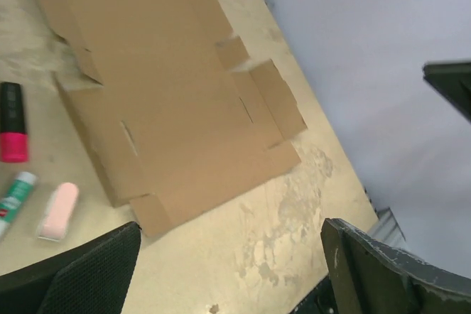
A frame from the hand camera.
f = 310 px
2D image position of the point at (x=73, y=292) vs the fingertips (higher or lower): lower
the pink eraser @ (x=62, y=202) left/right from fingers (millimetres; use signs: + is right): -209
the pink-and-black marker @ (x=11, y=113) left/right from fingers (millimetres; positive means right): -282
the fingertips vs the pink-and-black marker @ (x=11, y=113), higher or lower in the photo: lower
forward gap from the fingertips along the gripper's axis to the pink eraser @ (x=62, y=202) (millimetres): 125
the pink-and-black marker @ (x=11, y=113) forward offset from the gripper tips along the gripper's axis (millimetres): 216
